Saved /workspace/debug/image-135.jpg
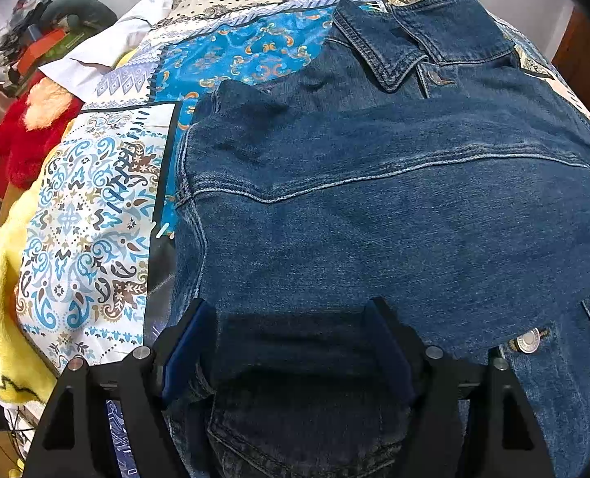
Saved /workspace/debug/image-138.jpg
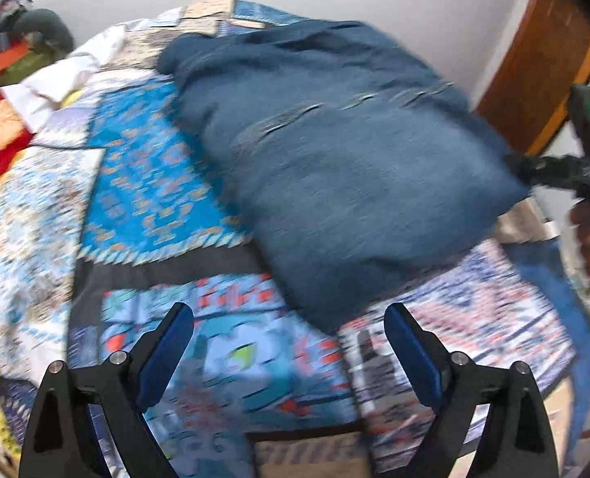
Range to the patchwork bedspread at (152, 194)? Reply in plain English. The camera is 0.207 m from the patchwork bedspread at (152, 194).
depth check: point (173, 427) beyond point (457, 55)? no
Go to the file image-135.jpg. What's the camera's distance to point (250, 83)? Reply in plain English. Close to 0.208 m.
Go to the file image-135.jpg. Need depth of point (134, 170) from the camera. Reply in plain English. About 0.161 m.
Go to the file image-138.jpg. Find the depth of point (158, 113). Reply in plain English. I'd estimate 0.256 m.
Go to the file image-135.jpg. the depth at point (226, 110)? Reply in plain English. It's roughly 0.161 m from the lens.
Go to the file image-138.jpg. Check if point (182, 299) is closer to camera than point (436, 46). yes
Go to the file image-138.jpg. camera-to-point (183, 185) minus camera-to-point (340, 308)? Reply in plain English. Around 0.075 m deeper.
